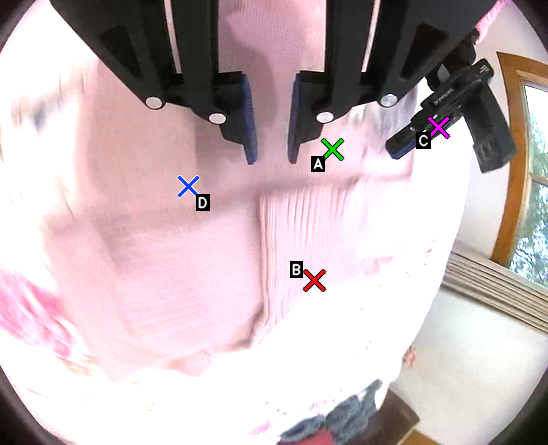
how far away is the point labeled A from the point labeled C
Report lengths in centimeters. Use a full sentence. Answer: The straight-line distance between the point labeled C and the point labeled A is 15.1 centimetres.
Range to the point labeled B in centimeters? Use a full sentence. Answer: The estimated depth of the point labeled B from the camera is 24.7 centimetres.
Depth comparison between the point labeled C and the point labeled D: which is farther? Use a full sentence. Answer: From the camera's viewpoint, the farther of the point labeled C and the point labeled D is the point labeled C.
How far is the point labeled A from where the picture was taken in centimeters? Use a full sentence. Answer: The z-distance from the camera to the point labeled A is 20.3 centimetres.
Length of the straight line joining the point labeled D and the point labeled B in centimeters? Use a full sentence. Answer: The distance separating the point labeled D and the point labeled B is roughly 18.8 centimetres.
